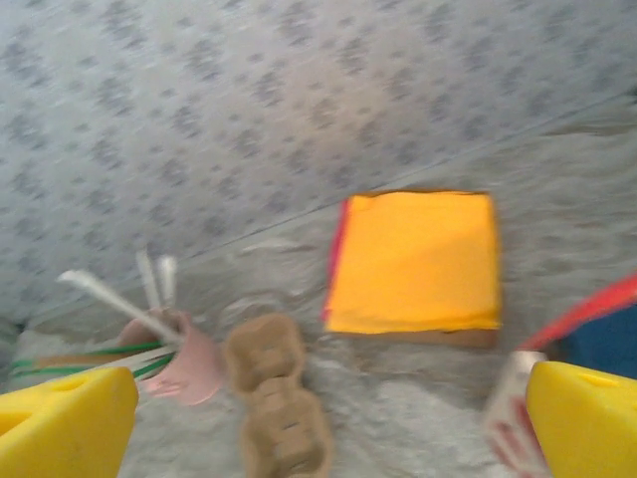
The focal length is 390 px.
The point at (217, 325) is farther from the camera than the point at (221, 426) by 3.5 inches.
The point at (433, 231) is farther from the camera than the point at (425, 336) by 2.8 inches.
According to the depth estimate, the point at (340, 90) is 21.0 inches from the camera.
